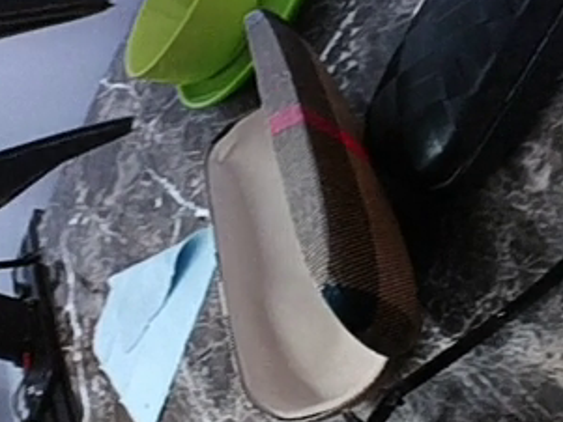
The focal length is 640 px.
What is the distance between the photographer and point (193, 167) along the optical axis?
0.414 meters

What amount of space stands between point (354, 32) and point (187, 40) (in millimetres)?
103

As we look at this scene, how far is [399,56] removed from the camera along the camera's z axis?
8.69 inches

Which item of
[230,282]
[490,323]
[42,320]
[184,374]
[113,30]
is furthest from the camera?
[113,30]

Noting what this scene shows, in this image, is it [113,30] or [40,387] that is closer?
[40,387]

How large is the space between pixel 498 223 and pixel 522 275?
22 millimetres

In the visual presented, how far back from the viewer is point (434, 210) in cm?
23.0

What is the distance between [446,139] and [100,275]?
0.374 m

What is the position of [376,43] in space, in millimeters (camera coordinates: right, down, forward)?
(44, -79, 292)

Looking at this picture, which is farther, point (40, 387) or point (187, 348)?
point (40, 387)

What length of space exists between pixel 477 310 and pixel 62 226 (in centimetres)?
52.3

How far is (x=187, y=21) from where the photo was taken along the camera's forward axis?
0.350 m

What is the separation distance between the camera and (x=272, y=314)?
0.255m

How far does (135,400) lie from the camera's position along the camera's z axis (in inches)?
15.15

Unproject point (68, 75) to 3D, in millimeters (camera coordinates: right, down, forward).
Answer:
(-249, -151, 705)

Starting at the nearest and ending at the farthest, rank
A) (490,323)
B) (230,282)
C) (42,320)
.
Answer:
(490,323) < (230,282) < (42,320)

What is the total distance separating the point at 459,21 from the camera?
192 mm

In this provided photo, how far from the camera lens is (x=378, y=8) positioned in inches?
11.78

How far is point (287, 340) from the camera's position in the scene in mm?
247

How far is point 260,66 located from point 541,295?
0.412 ft

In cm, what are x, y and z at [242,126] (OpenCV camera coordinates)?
(-2.0, -4.1, 31.4)

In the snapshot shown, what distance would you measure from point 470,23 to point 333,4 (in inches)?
6.29

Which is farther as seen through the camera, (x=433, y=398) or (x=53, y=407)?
(x=53, y=407)
